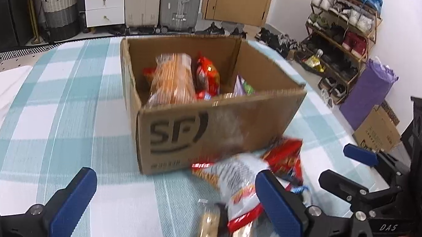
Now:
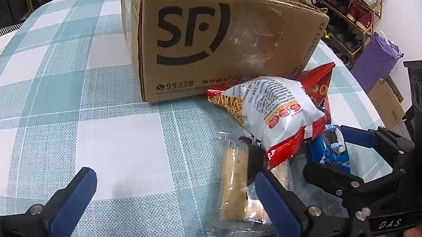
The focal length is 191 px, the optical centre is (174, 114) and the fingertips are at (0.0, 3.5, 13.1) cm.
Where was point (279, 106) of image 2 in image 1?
[242, 189]
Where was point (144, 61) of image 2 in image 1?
[141, 153]
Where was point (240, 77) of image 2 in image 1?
[219, 154]
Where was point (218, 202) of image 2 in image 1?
out of view
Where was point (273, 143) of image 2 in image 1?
[234, 216]
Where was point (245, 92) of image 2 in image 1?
[220, 171]
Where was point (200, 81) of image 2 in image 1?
[185, 160]
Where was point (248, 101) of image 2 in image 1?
[221, 179]
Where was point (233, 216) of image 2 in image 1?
out of view
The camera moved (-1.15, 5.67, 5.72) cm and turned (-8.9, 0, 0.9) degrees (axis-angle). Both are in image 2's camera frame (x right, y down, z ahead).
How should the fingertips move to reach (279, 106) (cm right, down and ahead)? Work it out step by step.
Match in image 1: (242, 189)
Lens distortion: too large to triangulate
Estimated depth: about 14.7 cm
Right of the camera: about 9.1 cm
Down from the camera: about -0.7 cm
Offset = (right, down, depth) - fingertips = (9.1, -0.7, 14.7) - (0.0, 3.5, 13.1) = (9.1, -4.2, 1.6) cm
Between the fingers? no
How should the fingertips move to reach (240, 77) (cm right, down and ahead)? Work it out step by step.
Match in image 1: (219, 154)
Lens distortion: too large to triangulate
Estimated depth: about 20.4 cm
Right of the camera: about 7.4 cm
Down from the camera: about -4.2 cm
Offset = (right, down, depth) - fingertips = (7.4, -4.2, 20.4) - (0.0, 3.5, 13.1) = (7.4, -7.7, 7.3) cm
Between the fingers? no
